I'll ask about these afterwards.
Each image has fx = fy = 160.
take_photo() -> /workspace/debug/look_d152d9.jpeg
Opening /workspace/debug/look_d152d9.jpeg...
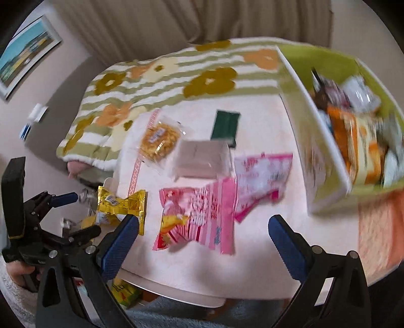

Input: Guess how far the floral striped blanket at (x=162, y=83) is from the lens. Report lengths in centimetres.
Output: approximately 80.0 cm
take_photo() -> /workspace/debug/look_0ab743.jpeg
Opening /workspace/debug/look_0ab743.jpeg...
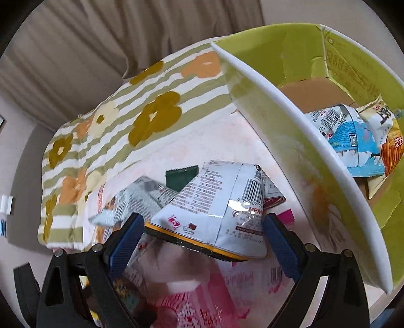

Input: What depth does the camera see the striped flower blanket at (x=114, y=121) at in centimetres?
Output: approximately 74.6 cm
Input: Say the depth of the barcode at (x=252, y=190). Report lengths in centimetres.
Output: approximately 13.1 cm
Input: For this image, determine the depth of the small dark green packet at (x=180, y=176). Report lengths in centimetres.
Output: approximately 22.9 cm
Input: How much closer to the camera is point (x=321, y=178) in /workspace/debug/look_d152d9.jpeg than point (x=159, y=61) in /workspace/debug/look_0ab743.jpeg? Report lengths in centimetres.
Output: 67.0 cm
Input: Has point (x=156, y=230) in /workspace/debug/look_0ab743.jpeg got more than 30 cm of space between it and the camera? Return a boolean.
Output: false
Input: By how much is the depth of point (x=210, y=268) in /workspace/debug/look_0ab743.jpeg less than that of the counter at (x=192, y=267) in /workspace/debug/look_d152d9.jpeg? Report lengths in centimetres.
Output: 5.9 cm
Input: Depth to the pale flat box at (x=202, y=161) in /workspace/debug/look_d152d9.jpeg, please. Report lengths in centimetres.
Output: approximately 25.1 cm
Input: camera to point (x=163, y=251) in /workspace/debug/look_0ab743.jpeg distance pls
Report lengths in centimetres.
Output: approximately 16.4 cm
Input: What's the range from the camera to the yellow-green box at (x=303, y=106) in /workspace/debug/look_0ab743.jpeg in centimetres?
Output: approximately 19.8 cm
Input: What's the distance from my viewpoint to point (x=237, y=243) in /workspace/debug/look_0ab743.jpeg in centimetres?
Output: approximately 11.4 cm
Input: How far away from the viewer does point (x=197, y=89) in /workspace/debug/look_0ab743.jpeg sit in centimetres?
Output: approximately 60.7 cm
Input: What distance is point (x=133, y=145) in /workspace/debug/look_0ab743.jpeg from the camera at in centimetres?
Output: approximately 57.3 cm
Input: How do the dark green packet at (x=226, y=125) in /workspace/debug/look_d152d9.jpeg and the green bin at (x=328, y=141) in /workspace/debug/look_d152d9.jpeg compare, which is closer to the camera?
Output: the green bin
